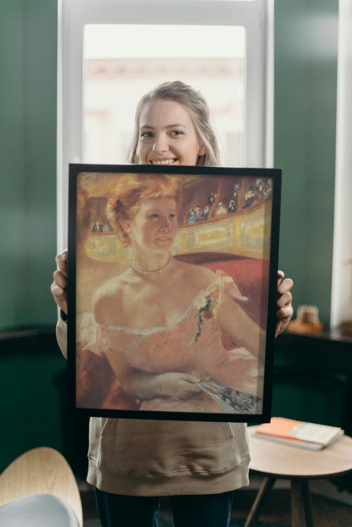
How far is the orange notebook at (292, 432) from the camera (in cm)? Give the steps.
Edges: (255, 427), (335, 440)
True size ~ 30.9 cm
Size in the image = sqrt((335 - 255)**2 + (440 - 427)**2) = 81 px
Focal length ~ 510 px
Distance from the camera = focal length * true size / size in the image = 510 * 30.9 / 81 = 194.6 cm
